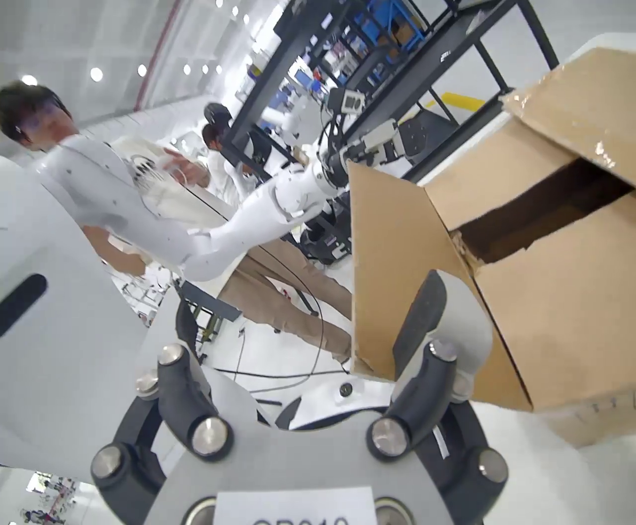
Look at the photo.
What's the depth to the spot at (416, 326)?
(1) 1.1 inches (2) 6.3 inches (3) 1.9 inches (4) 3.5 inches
4
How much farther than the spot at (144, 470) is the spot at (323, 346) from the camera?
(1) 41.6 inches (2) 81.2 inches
1
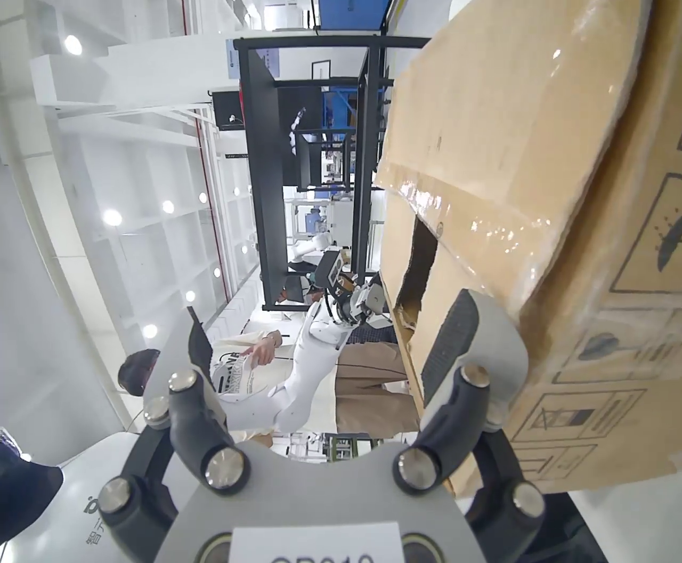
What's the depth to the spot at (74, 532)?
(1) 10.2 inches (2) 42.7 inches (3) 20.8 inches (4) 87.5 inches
1
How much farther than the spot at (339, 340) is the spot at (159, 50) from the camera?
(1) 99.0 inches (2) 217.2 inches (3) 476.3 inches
1
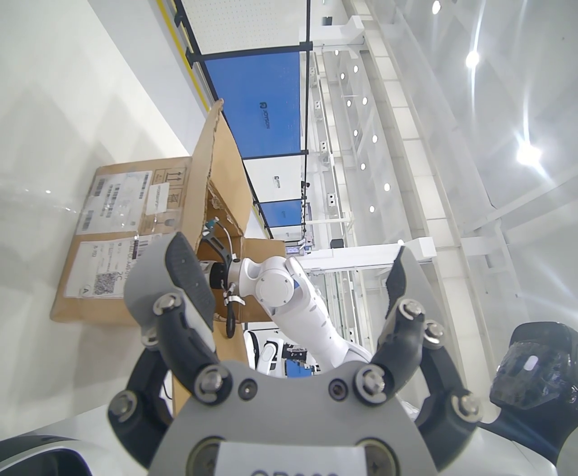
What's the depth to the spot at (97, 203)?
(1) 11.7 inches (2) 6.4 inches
1
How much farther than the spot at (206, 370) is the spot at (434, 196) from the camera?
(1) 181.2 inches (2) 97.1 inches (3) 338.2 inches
1
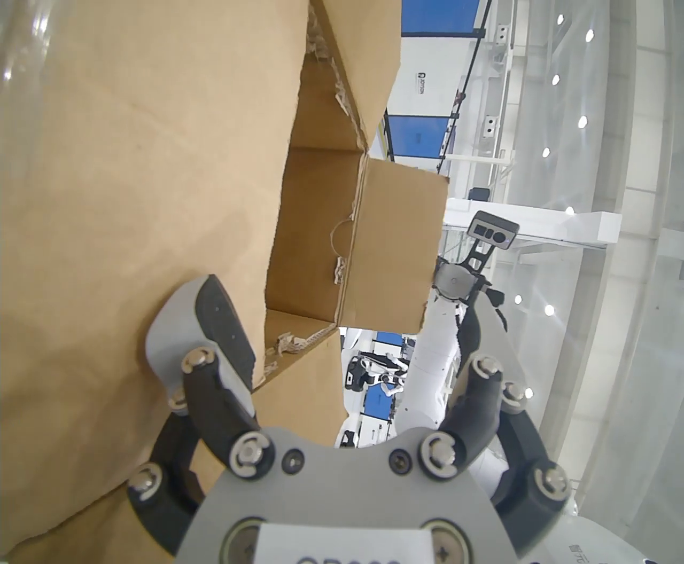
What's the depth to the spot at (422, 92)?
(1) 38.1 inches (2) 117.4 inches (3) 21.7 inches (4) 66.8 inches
2
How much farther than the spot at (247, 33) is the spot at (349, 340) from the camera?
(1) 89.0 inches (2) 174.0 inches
1
